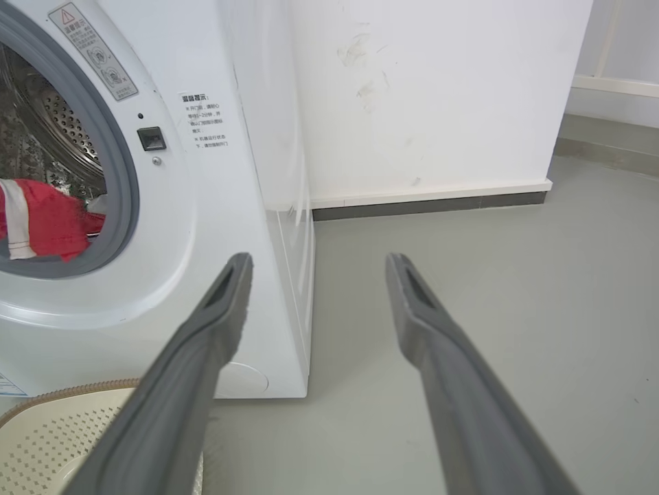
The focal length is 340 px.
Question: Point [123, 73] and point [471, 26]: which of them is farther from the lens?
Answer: Point [471, 26].

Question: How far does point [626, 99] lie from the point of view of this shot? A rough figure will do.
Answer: Approx. 127 centimeters.

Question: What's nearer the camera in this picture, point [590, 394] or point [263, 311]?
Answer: Point [263, 311].

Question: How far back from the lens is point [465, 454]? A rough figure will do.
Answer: Approx. 6 centimeters.

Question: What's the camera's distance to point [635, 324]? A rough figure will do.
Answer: Approx. 66 centimeters.

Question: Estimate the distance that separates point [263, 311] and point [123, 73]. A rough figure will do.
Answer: Approx. 30 centimeters.

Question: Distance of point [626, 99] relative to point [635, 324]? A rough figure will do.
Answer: Approx. 106 centimeters.

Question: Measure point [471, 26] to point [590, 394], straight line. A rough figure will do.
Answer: Approx. 77 centimeters.

